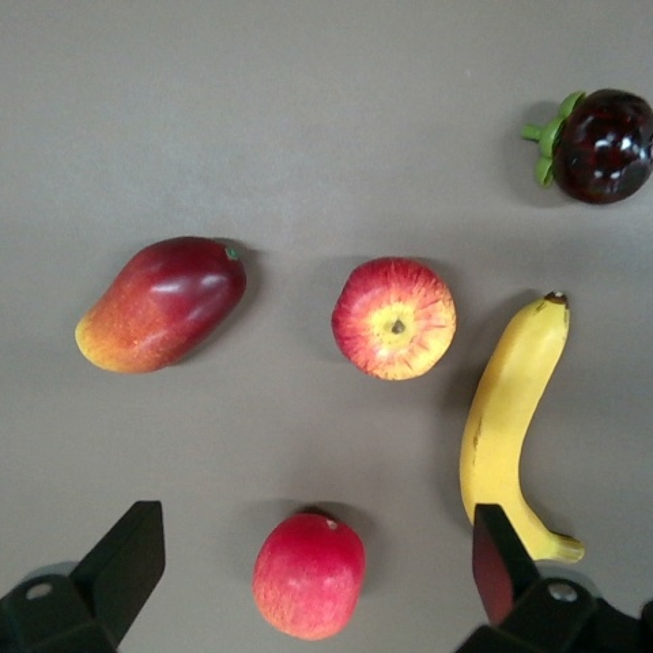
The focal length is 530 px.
Input: Taking x as the pixel column, increasing rightward, which object would argmax over x return: the apple at (393, 316) or the banana at (524, 361)? Answer in JSON.
Output: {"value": "the banana"}
Input: If the image were flipped so that left becomes right, which side of the apple at (393, 316) would the banana at (524, 361) be on, left or right? Answer in JSON.
Output: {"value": "left"}
